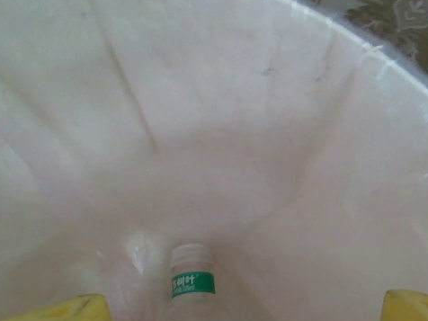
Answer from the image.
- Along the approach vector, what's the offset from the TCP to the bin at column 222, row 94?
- 8.4 cm
